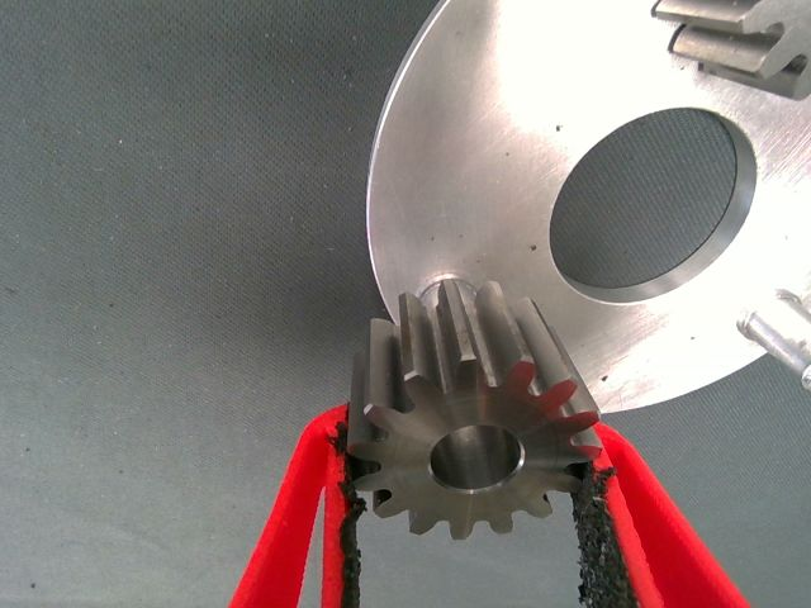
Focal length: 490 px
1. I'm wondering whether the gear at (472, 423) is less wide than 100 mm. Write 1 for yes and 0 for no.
1
